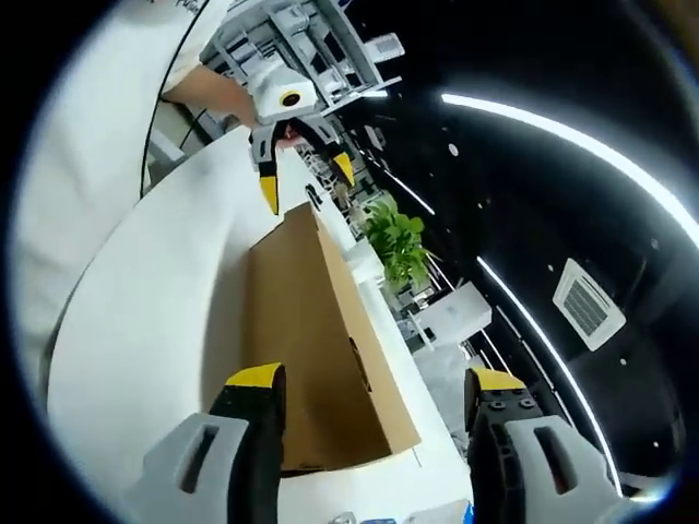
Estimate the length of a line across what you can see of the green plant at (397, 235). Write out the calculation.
Real span ≈ 34.7 cm
Opposite edges: (382, 203), (420, 283)
Span in pixels = √((420 - 382)² + (283 - 203)²) = 89 px
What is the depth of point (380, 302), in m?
1.182
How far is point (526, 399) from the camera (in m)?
0.065
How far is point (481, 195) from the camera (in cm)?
317.9
